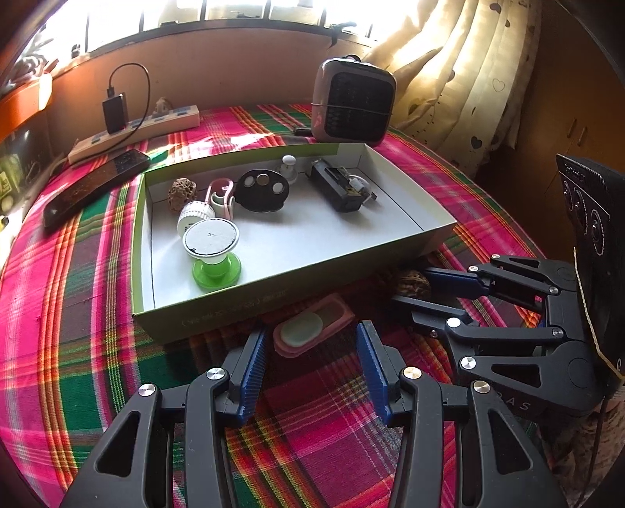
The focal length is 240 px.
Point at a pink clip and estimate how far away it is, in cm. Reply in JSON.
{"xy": [331, 314], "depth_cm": 13.1}
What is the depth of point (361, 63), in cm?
23.7
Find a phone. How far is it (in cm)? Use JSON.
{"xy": [118, 170], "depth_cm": 20.3}
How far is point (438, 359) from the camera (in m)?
0.14
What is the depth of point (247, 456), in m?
0.09
